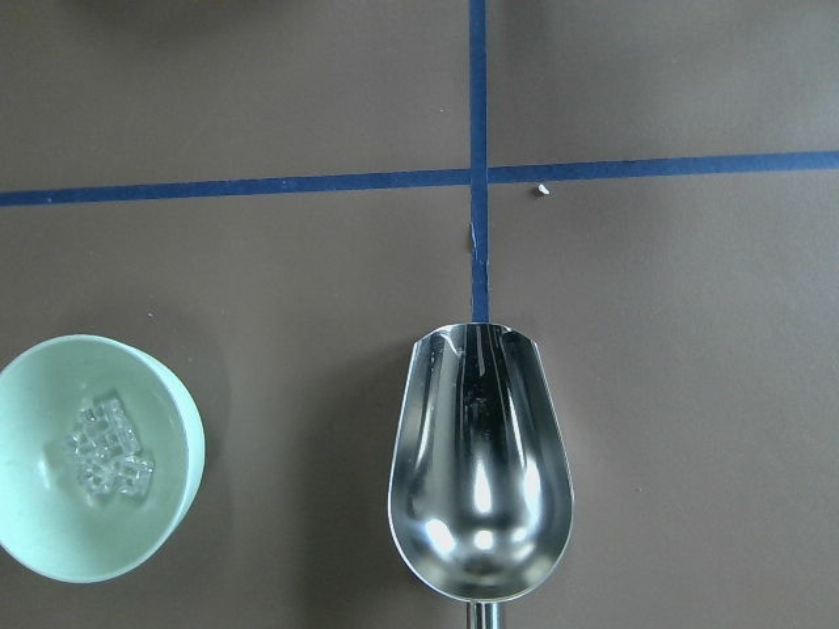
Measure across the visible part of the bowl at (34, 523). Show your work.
Actual size ≈ 13.4 cm
Edges: (102, 337), (102, 581)
Size in the image = 581 - 337 = 244 px
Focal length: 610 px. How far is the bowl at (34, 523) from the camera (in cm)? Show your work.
Distance = focal length · actual size / size in the image = 610 · 13.4 / 244 = 33.5 cm
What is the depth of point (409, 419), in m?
0.339
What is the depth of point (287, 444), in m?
0.377
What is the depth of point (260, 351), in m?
0.382
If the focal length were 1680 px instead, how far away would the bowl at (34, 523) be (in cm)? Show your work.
Distance = focal length · actual size / size in the image = 1680 · 13.4 / 244 = 92.3 cm
